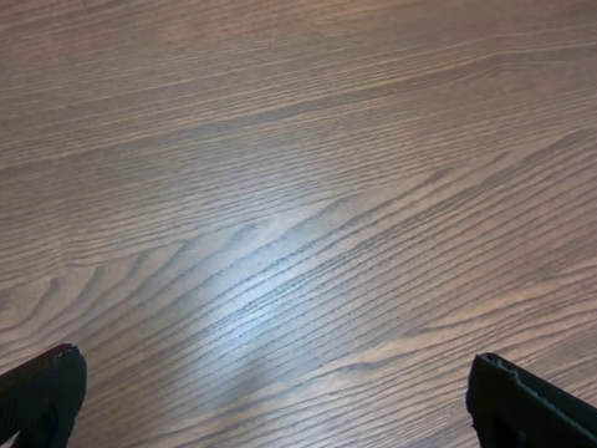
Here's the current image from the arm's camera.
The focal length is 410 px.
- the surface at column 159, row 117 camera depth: 32 cm
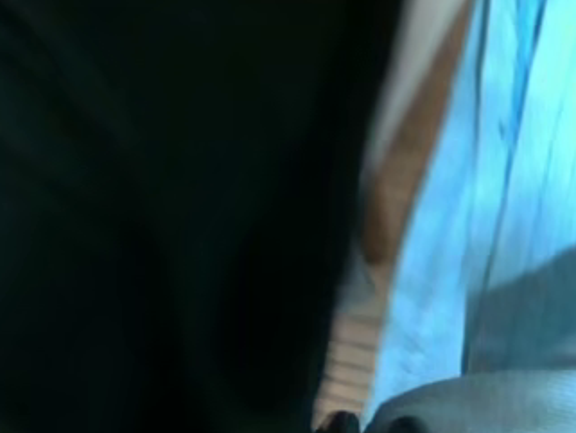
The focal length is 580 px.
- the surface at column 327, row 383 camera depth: 18 cm
